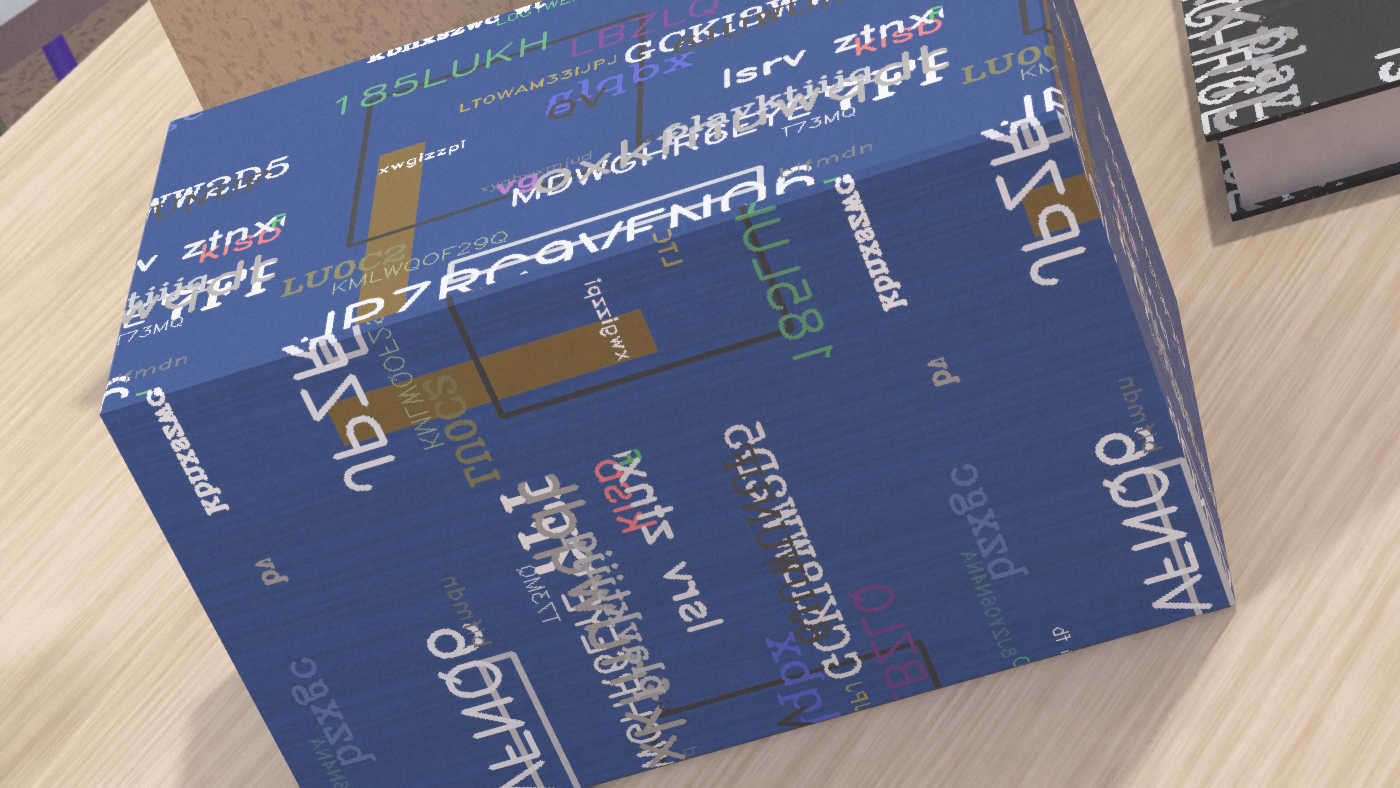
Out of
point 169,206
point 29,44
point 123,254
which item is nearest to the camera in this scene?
point 169,206

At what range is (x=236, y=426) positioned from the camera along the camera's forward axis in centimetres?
44.0

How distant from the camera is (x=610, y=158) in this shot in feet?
1.46

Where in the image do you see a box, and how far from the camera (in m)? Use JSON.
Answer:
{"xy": [660, 382], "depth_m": 0.437}

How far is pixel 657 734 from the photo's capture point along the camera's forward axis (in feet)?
1.53

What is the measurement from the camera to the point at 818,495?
446mm

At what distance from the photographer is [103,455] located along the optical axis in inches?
22.89

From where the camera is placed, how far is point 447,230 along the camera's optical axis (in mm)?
444

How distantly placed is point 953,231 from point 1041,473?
35mm

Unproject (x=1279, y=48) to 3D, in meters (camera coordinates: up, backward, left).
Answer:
(0.048, -0.528, -0.081)

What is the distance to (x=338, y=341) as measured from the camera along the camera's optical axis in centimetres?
43.4

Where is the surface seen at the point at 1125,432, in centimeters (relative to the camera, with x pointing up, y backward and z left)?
(-0.4, -44.1, -4.9)

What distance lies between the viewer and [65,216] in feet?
2.15

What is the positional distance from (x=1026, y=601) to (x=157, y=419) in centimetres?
10.5

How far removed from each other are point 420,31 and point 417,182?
3.84 inches

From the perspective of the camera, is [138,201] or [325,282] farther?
[138,201]

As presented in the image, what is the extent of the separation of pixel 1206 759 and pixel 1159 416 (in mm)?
40

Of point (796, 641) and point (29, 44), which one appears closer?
point (796, 641)
